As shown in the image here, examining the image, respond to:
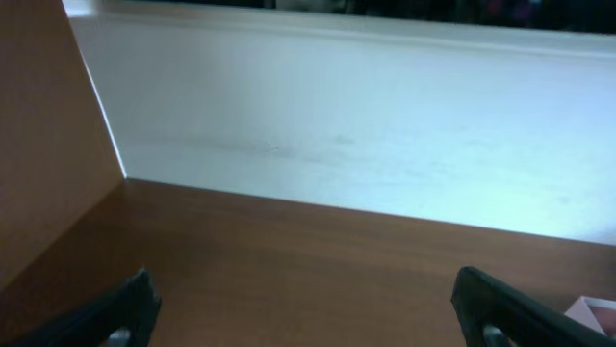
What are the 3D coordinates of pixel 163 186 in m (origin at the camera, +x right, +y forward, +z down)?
(-0.356, 0.757, 0.030)

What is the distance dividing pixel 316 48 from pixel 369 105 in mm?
139

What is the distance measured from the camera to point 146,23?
22.13 inches

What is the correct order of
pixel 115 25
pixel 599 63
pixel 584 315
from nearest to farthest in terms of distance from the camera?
pixel 584 315 → pixel 599 63 → pixel 115 25

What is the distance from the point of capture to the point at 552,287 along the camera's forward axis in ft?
1.846

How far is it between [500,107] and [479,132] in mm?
54

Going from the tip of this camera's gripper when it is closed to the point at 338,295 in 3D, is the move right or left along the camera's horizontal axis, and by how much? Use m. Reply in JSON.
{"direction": "right", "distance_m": 0.050}

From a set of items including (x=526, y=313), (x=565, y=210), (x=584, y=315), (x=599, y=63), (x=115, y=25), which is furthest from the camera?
(x=565, y=210)

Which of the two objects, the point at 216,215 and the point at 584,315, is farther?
the point at 216,215

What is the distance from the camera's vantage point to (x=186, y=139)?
690 mm

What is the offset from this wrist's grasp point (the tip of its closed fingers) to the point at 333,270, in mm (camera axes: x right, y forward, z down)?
(45, 478, 142)

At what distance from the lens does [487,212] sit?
66.8 cm

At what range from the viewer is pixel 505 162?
59.6 centimetres

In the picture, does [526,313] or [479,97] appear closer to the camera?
[526,313]

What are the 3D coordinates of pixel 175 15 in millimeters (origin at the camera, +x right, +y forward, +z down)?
(-237, 548, -280)

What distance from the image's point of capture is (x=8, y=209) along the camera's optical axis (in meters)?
0.506

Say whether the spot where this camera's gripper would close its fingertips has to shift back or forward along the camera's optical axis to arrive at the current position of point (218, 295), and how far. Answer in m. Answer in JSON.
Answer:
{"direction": "forward", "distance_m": 0.427}

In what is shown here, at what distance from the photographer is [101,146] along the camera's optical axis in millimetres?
691

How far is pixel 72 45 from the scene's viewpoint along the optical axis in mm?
596

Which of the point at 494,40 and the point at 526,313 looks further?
the point at 494,40

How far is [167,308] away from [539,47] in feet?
2.351

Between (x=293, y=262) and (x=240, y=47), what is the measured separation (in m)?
0.403

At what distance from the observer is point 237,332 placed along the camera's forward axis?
471 millimetres

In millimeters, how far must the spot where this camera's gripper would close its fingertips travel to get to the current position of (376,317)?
465

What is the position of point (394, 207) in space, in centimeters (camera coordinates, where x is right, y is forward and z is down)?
(18.9, 70.0, 7.5)

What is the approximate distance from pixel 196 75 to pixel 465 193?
592 mm

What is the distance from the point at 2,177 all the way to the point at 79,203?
0.536 feet
